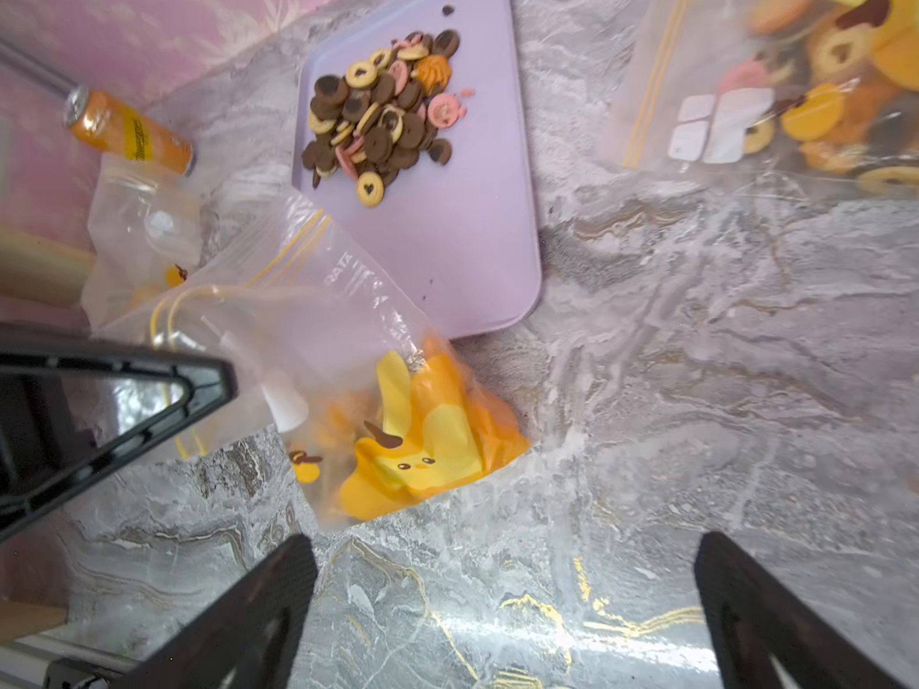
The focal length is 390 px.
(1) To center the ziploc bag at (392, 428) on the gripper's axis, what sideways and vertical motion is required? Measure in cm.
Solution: left by 5.8 cm and down by 4.7 cm
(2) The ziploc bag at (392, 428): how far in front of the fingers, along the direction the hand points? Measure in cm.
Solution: 10.2 cm
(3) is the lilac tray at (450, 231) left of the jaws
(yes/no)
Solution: yes
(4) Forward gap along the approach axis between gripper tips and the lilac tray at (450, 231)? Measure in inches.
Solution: 11.1 in
